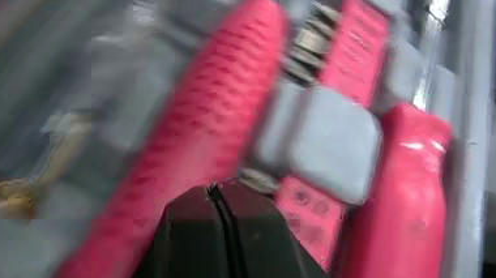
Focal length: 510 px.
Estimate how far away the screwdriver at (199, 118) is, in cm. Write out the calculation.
Real span ~ 2.1 cm
Opposite edges: (170, 100), (244, 148)
Span in pixels = sqrt((244 - 170)**2 + (148 - 100)**2) = 88 px
Depth = focal length * real span / span in pixels = 510 * 2.1 / 88 = 12.2 cm
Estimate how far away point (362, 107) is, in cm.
13.7
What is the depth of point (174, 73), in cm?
13.0
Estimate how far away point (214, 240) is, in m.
0.07
